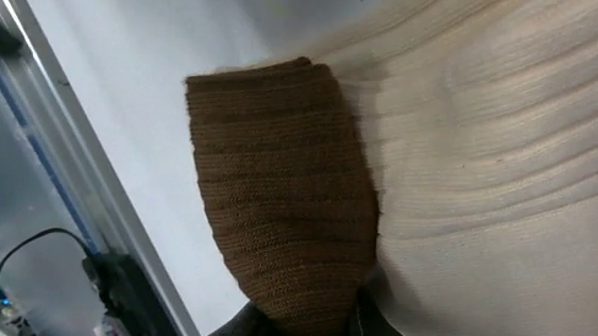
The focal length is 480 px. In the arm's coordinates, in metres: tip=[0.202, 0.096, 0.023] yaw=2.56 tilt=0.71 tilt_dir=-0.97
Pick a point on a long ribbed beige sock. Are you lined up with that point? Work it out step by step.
Long ribbed beige sock: pixel (527, 86)
Where the gripper would land if it went straight down: (342, 267)
Offset right in the image ≈ 0.045 m
Offset up in the image ≈ 0.070 m
Image right, in the arm's axes = (cos(yaw), sin(yaw)) = (cos(2.56), sin(2.56)) = (-0.836, 0.549)
Image up, in the arm's axes = (-sin(yaw), cos(yaw)) = (-0.549, -0.836)
Move = offset right × image right + offset up × image up = 0.045 × (-0.836, 0.549) + 0.070 × (-0.549, -0.836) = (-0.076, -0.034) m
New position = tip + move = (0.202, 0.096) + (-0.076, -0.034) = (0.126, 0.062) m
Length of the move = √((-0.076)² + (-0.034)²) = 0.083 m
Lined up (within 0.02 m)? 0.083 ≥ 0.02, so no
